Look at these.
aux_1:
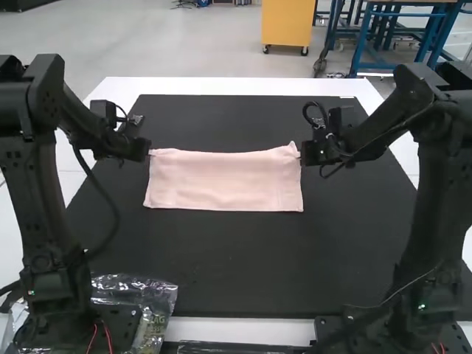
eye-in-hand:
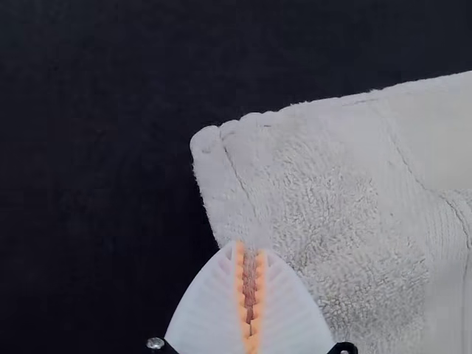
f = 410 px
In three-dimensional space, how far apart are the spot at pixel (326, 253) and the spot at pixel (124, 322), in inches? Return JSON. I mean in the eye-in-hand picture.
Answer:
{"answer_in": 3.4}
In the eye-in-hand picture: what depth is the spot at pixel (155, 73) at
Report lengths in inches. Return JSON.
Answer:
{"answer_in": 7.8}
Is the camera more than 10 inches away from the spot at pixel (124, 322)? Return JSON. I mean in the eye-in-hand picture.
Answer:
{"answer": false}
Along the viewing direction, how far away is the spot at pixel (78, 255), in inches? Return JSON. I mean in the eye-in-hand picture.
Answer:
{"answer_in": 6.2}
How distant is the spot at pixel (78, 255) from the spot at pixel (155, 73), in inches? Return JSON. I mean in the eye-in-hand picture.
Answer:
{"answer_in": 3.9}
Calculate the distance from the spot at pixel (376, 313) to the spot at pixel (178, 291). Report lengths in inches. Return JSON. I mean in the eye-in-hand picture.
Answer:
{"answer_in": 3.1}
